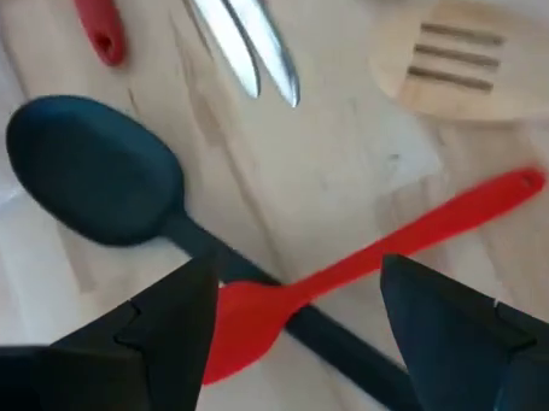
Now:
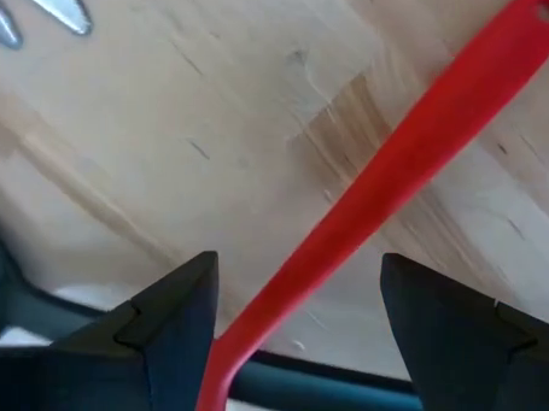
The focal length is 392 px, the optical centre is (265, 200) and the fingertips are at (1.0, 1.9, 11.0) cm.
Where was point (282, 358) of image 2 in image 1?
[325, 319]
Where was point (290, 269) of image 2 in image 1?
[344, 264]
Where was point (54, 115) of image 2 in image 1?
[253, 137]
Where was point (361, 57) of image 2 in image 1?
[429, 170]
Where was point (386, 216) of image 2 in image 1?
[415, 249]
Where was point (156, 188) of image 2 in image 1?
[287, 195]
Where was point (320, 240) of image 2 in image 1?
[368, 254]
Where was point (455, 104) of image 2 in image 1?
[470, 207]
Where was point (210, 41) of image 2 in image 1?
[354, 134]
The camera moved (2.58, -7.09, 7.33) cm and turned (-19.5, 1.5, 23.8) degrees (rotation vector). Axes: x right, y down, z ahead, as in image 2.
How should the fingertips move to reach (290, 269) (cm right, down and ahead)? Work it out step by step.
In image 1: (344, 264)
Lens distortion: small
Corrected for the turn = (344, 264) rotated by (19.5, -1.5, -23.8) degrees = (326, 97)
Parallax in y = 97 - 269 = -172 px
Pixels from centre = 97 - 200 = -103 px
Depth = (focal length * move down - pixels from centre * move ahead) / parallax = (392 * (-7.09) - (-103) * 7.33) / (-172) = (-2779.28 - (-754.99)) / (-172) = -2024.29 / (-172) = 11.8 cm
Right of the camera = (x - centre x) * depth / focal length = (290 - 265) * 11.8 / 392 = 0.8 cm
Down from the camera = (y - centre y) * depth / focal length = (269 - 200) * 11.8 / 392 = 2.1 cm
From the fingertips = (right, down, depth) - fingertips = (0.8, 2.1, 11.8) - (1.0, 1.9, 11.0) = (-0.2, 0.2, 0.8) cm
Would the fingertips close on that exact spot? maybe
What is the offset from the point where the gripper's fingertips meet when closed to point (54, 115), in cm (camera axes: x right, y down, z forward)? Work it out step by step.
In image 1: (253, 137)
Lens distortion: small
Corrected for the turn = (253, 137) rotated by (19.5, -1.5, -23.8) degrees = (184, 4)
Parallax in x = 184 - 54 = 130 px
Pixels from centre = 184 - 265 = -81 px
Depth = (focal length * move right - pixels from centre * move ahead) / parallax = (392 * 2.58 - (-81) * 7.33) / 130 = (1011.36 - (-593.73)) / 130 = 1605.09 / 130 = 12.3 cm
Right of the camera = (x - centre x) * depth / focal length = (54 - 265) * 12.3 / 392 = -6.6 cm
Down from the camera = (y - centre y) * depth / focal length = (115 - 200) * 12.3 / 392 = -2.7 cm
From the fingertips = (right, down, depth) - fingertips = (-6.6, -2.7, 12.3) - (1.0, 1.9, 11.0) = (-7.6, -4.6, 1.3) cm
Would the fingertips close on that exact spot? no
